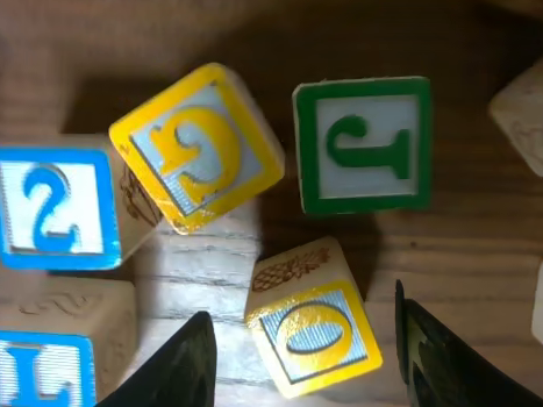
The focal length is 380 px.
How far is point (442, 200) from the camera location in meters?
0.12

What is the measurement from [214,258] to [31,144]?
6.0 centimetres

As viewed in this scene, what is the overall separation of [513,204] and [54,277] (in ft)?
0.50

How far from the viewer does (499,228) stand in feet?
0.39

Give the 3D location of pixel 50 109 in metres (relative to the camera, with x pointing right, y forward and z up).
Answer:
(-0.065, 0.115, 0.028)

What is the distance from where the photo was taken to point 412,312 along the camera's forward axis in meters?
0.08

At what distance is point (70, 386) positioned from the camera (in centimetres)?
10.4

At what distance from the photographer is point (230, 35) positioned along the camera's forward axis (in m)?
0.11

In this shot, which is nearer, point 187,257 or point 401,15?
point 401,15

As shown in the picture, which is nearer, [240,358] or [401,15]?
[401,15]

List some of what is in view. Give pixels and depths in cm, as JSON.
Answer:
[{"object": "brown wooden table", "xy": [474, 245], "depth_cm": 12.1}]

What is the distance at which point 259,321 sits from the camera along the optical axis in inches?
3.80

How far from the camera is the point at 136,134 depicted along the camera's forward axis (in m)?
0.09

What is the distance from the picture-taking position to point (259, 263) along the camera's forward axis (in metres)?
0.12

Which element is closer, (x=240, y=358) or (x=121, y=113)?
(x=121, y=113)

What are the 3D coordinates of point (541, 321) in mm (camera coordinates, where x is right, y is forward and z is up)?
(92, 122, -40)

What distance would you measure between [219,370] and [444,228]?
0.09 m
